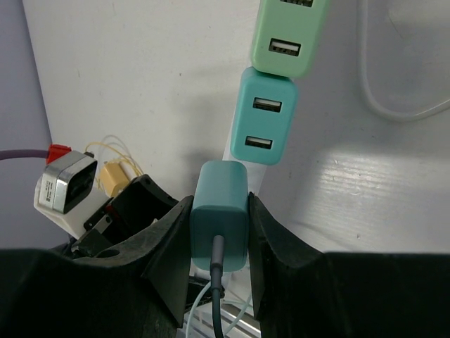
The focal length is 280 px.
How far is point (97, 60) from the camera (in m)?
0.434
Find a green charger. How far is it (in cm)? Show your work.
Pixel: (288, 35)
Endpoints: (255, 28), (317, 40)
Apparent size = sqrt((317 - 255)^2 + (40 - 28)^2) = 63 px
Actual size: about 2.6 cm
Depth = focal length * actual size / apparent size = 280 * 2.6 / 63 = 11.6 cm
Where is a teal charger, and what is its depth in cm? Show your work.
Pixel: (264, 127)
Endpoints: (254, 162), (272, 75)
Apparent size = sqrt((272 - 254)^2 + (162 - 75)^2) = 89 px
Actual size: about 4.1 cm
Depth = focal length * actual size / apparent size = 280 * 4.1 / 89 = 12.9 cm
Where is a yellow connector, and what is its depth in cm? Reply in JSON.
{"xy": [112, 177], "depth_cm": 43.8}
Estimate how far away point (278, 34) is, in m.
0.111
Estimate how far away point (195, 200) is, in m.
0.124
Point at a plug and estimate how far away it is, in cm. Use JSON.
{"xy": [220, 197], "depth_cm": 12.2}
